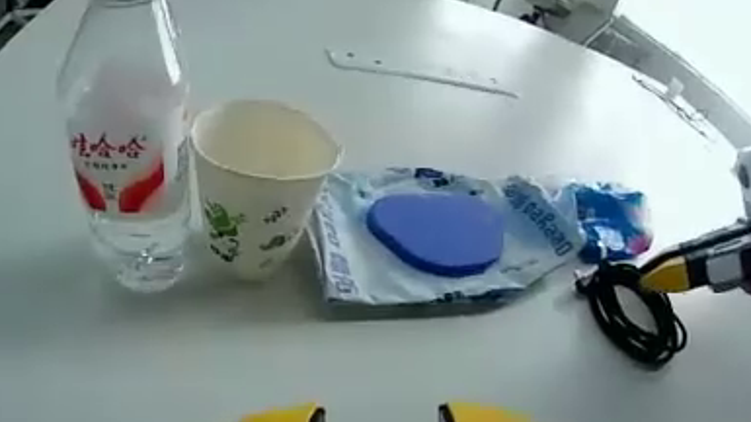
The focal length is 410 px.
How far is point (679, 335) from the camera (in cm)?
30.0
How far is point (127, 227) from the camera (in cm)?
16.0
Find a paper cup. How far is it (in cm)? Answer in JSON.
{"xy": [264, 157], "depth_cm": 21.4}
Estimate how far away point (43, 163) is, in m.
0.23
